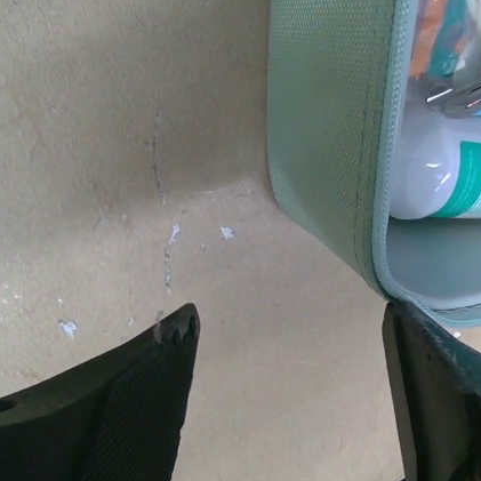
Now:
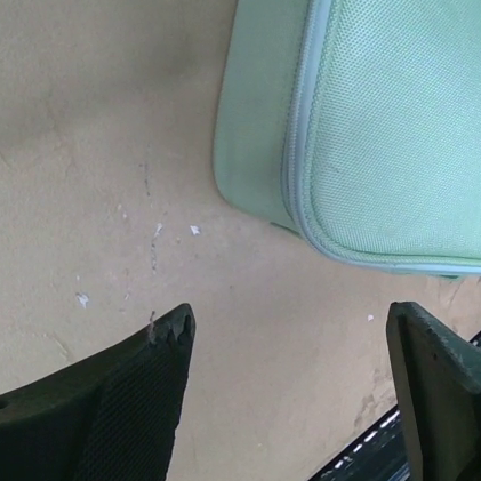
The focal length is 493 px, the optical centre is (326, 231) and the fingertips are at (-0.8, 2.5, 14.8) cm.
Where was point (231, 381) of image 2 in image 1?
[270, 414]
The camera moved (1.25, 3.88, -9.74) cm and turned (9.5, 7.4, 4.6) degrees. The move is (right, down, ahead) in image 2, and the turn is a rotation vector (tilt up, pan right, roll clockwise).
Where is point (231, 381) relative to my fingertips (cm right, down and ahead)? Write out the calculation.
Match in image 1: (270, 414)
Lens distortion: small
With the camera's turn undone = (270, 414) rotated by (-9.5, -7.4, -4.6) degrees = (217, 527)
Disparity in y = 527 − 381 = 146 px
Pixels from centre = 527 − 231 = 296 px
Depth = (focal length × move down − pixels from centre × move ahead) ÷ disparity = (493 × 3.88 − 296 × (-9.74)) ÷ 146 = (1912.84 − (-2883.04)) ÷ 146 = 4795.88 ÷ 146 = 32.8 cm
Right of the camera = (x − centre x) × depth ÷ focal length = (231 − 326) × 32.8 ÷ 493 = -6.3 cm
Down from the camera = (y − centre y) × depth ÷ focal length = (381 − 231) × 32.8 ÷ 493 = 10.0 cm
Offset = (right, down, depth) − fingertips = (-6.3, 10.0, 32.8) − (-0.8, 2.5, 14.8) = (-5.5, 7.5, 18.0) cm
Is that point where the fingertips would close? no
